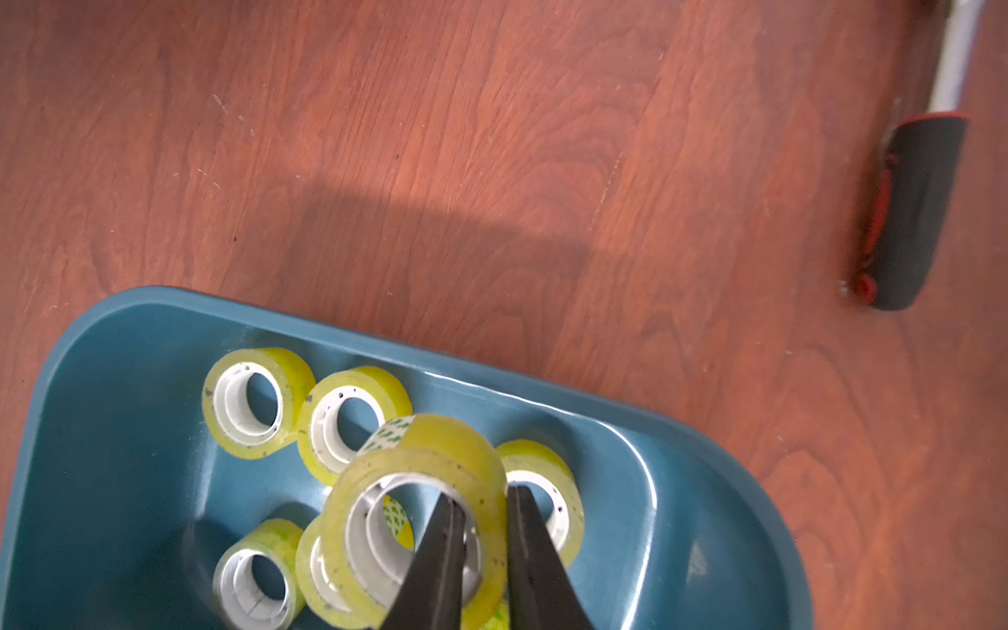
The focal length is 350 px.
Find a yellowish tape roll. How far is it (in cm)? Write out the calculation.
Pixel: (250, 438)
Edge pixels: (204, 383), (297, 415)
Apparent size = √((297 − 204)² + (415 − 383)²) = 98 px
Physical size ≈ 4.8 cm
Distance = focal length × physical size ÷ apparent size = 350 × 4.8 ÷ 98 = 17.1 cm
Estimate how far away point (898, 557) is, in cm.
14.5
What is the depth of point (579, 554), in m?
0.153
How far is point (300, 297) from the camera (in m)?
0.179
